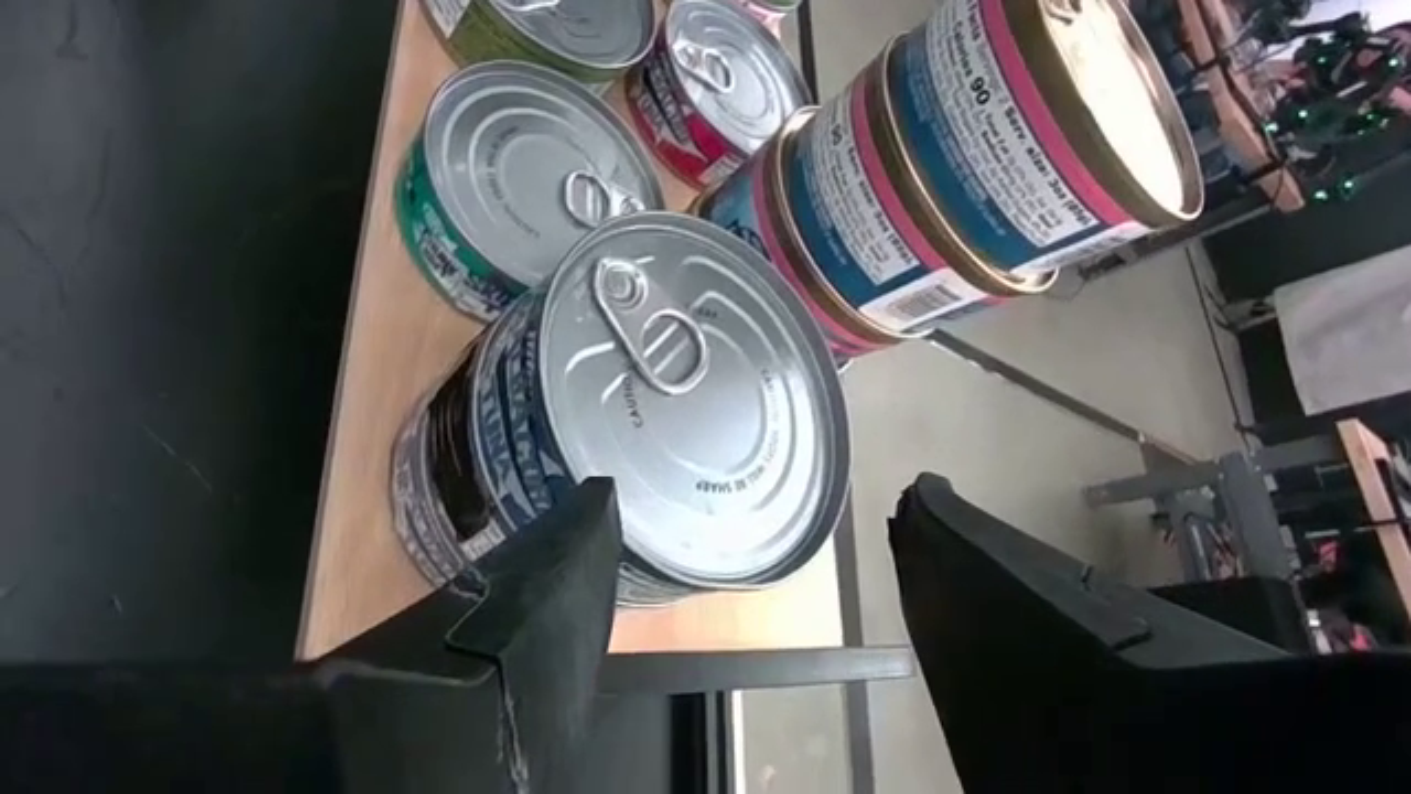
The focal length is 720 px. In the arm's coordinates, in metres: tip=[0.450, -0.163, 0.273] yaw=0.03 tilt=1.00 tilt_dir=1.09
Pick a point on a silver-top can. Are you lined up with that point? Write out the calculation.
Silver-top can: at (695, 409)
Going straight down, the gripper lands at: (649, 555)
Gap right in the image ≈ 0.011 m
Gap up in the image ≈ 0.033 m
Image right, in the arm's axes = (cos(yaw), sin(yaw)) = (cos(0.03), sin(0.03)) = (1.000, 0.030)
Image up, in the arm's axes = (-sin(yaw), cos(yaw)) = (-0.030, 1.000)
Move = gap right × image right + gap up × image up = 0.011 × (1.000, 0.030) + 0.033 × (-0.030, 1.000) = (0.010, 0.033) m
Goal = tip + move = (0.450, -0.163) + (0.010, 0.033) = (0.460, -0.130) m
Length of the move = √(0.010² + 0.033²) = 0.034 m
Lined up (within 0.02 m)? 0.034 ≥ 0.02, so no
